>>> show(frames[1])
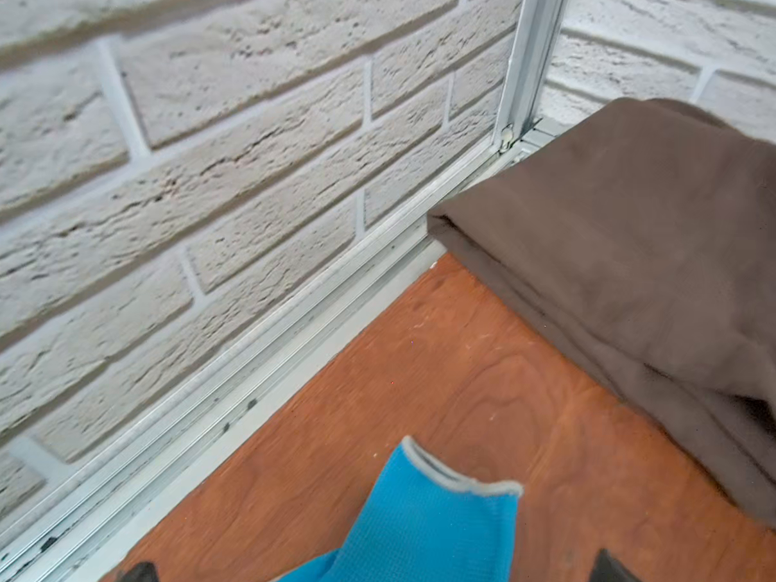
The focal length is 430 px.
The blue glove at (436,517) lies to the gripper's right.
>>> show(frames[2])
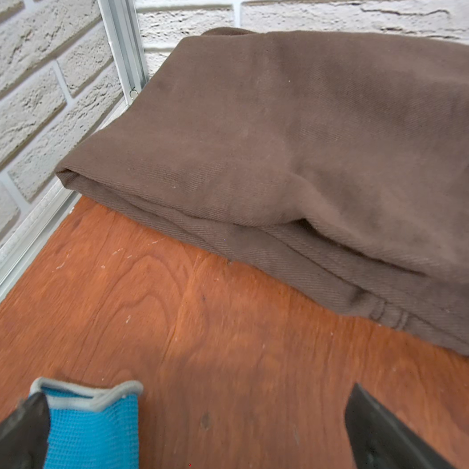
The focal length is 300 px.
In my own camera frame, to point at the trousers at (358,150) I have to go up.
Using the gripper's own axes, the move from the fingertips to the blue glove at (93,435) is 2.0 in left, 2.2 in down and 0.8 in forward.
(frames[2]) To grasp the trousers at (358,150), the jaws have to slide right.
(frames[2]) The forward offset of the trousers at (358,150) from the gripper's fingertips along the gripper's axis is 5.7 in.
